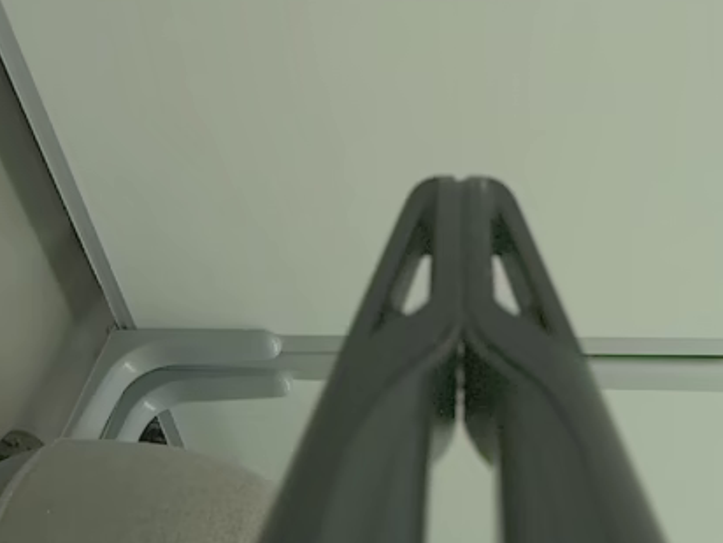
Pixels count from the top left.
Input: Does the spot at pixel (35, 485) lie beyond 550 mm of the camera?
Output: yes
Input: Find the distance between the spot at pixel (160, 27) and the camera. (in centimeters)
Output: 69.5 cm
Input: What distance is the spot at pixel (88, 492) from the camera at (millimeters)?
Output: 697 mm
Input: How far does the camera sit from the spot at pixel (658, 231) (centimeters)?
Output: 74.0 cm
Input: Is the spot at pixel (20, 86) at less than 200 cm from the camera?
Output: yes
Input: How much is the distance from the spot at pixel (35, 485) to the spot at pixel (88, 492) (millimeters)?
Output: 47 mm
